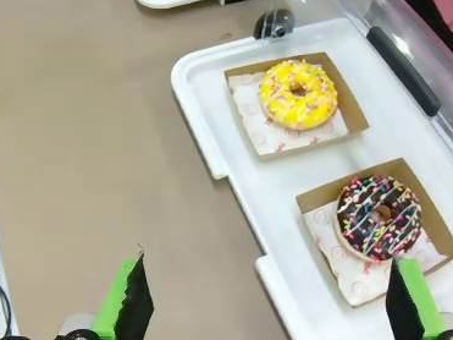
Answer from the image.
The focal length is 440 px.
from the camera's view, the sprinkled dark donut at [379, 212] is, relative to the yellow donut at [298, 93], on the right.
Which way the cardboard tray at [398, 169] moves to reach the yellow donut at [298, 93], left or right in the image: left.
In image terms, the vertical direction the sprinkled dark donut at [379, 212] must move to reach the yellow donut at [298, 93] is up.
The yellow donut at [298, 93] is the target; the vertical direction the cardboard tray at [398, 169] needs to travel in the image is up.
